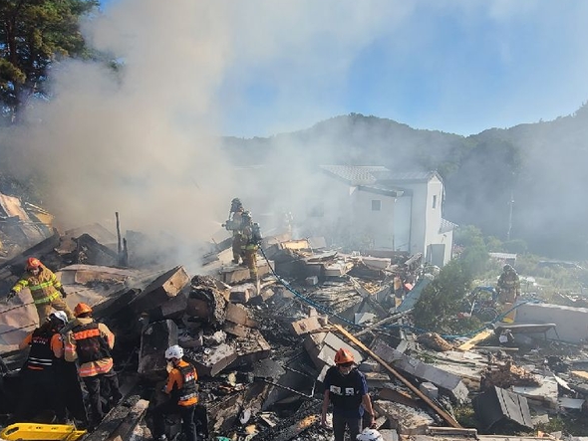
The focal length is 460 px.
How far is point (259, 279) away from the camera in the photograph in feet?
37.6

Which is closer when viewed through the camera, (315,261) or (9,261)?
(9,261)

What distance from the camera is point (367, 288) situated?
1379 centimetres

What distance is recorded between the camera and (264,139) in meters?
34.9

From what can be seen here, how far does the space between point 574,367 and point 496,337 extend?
207 cm

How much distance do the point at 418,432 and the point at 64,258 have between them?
9.14 metres

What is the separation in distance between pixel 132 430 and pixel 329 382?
2601 mm

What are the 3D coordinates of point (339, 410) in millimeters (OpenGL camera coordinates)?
(563, -2366, -5436)

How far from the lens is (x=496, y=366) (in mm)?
9502

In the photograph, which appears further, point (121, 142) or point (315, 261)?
point (121, 142)

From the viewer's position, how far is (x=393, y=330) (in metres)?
11.2

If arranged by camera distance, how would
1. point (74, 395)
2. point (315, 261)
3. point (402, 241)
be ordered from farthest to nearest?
point (402, 241) > point (315, 261) > point (74, 395)

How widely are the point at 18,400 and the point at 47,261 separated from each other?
583 cm

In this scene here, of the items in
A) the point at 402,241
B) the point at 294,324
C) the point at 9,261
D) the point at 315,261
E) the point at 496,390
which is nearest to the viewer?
the point at 496,390

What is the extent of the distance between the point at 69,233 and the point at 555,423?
12.0 m

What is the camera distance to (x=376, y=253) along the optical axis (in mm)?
20046

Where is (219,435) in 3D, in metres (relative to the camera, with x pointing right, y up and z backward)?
(-1.05, -3.06, -6.18)

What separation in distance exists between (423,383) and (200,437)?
4.29 metres

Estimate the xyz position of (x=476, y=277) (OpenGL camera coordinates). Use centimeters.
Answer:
(875, -283, -2195)

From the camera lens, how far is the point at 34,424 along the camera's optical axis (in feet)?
16.8

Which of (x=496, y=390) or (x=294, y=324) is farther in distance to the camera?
(x=294, y=324)

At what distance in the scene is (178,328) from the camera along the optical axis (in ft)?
25.0

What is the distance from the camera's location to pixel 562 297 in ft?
58.8
